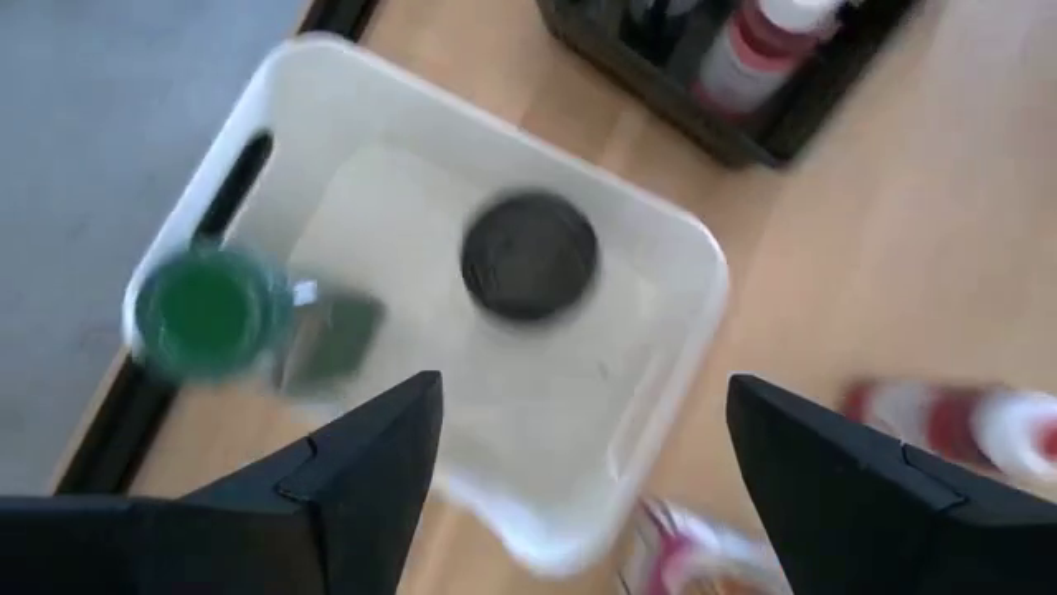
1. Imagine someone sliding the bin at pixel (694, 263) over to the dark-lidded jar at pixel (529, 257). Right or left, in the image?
Left
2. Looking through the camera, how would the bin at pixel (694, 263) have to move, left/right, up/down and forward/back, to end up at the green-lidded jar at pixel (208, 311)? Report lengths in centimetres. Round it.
16 centimetres left, 2 centimetres down and 5 centimetres back
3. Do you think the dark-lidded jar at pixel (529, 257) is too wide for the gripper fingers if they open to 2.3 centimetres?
Yes
